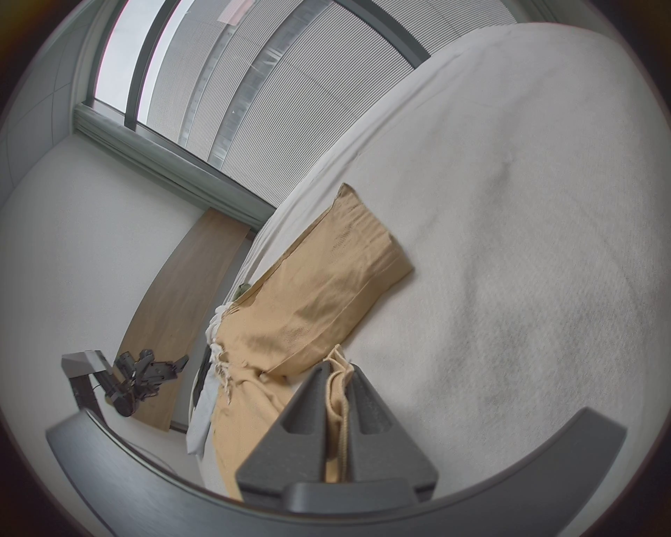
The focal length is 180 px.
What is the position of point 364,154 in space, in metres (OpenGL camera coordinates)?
(0.058, 0.225, -0.316)

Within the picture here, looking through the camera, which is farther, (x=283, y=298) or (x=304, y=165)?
(x=304, y=165)

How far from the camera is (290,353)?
0.510 ft

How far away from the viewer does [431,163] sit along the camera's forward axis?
5.87 inches

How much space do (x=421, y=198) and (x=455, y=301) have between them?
9.8 centimetres

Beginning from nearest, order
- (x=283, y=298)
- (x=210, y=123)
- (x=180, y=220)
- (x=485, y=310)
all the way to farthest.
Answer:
1. (x=485, y=310)
2. (x=283, y=298)
3. (x=210, y=123)
4. (x=180, y=220)

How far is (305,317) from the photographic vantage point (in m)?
0.163

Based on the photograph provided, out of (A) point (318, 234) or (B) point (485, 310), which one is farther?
(A) point (318, 234)

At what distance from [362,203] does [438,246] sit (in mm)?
140

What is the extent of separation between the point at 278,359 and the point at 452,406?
0.149m

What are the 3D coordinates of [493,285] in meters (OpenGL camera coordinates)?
(0.078, -0.008, -0.071)

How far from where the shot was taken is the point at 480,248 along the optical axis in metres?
0.084

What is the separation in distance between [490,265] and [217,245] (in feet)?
4.680

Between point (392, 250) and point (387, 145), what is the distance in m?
0.240

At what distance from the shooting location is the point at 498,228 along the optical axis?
3.07 inches

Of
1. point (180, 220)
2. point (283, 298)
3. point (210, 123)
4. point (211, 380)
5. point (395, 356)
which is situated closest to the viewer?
point (395, 356)

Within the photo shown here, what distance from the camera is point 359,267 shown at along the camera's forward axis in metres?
0.131

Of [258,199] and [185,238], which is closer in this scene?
[185,238]

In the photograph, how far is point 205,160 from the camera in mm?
1072

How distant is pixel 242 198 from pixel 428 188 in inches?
54.55

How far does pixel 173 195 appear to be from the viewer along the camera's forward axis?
1083 mm

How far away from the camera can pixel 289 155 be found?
105.2cm

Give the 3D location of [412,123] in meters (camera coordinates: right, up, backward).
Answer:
(0.123, 0.229, -0.222)
